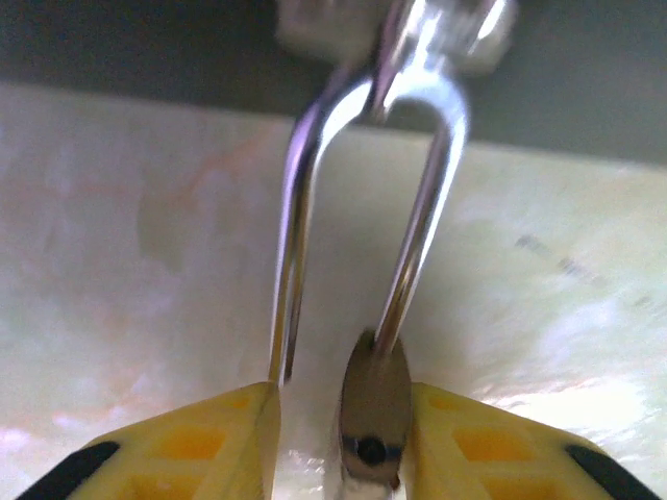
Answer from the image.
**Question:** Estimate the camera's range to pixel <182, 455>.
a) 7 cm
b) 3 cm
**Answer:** a

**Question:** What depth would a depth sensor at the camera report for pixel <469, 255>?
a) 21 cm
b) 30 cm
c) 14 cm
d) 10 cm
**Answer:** d

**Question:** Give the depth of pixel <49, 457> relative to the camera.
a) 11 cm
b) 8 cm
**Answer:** a

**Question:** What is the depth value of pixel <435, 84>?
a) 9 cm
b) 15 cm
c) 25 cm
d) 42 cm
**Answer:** a

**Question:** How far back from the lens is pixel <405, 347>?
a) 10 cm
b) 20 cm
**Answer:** a

